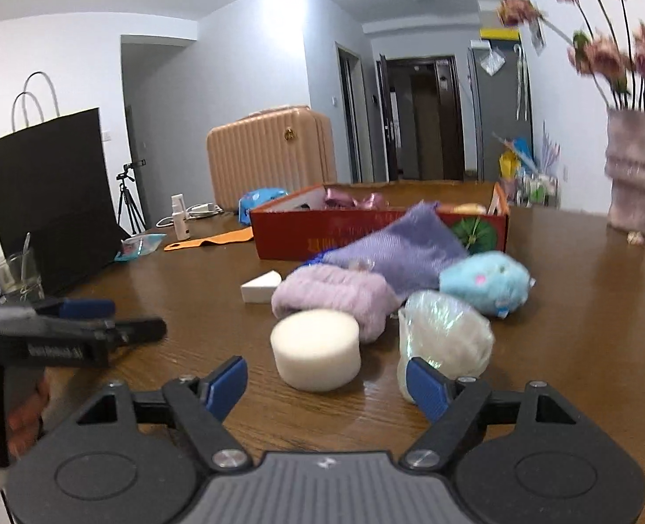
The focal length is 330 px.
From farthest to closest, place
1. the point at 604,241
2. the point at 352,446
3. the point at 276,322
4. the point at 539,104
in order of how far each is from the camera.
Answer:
the point at 539,104 → the point at 604,241 → the point at 276,322 → the point at 352,446

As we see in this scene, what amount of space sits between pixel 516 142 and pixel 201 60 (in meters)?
3.198

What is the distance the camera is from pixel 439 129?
4.135 metres

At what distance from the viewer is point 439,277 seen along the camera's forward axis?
277mm

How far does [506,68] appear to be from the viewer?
2192 millimetres

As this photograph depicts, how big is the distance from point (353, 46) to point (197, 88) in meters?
1.971

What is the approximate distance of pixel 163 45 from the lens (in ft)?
8.905

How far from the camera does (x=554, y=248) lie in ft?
1.212

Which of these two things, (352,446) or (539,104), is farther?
(539,104)

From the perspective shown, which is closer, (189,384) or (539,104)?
(189,384)

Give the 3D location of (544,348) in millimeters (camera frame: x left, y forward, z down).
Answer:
(-165, 196, 62)

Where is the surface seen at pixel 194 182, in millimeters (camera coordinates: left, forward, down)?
(1463, 3500, -931)

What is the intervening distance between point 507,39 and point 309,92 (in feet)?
6.358

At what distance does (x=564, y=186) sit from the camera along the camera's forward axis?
1.473 meters

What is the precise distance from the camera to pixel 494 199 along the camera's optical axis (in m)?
0.439

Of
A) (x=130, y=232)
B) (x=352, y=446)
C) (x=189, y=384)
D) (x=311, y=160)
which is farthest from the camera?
(x=130, y=232)

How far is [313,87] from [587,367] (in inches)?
120.39

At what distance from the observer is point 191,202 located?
361.8cm

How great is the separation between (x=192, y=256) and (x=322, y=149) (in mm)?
374

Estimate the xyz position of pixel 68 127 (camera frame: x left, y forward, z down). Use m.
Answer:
(0.468, 0.431, -0.260)

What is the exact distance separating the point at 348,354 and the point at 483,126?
3.031 m

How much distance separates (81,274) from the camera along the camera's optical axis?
0.501 metres

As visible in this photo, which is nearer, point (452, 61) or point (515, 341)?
point (515, 341)
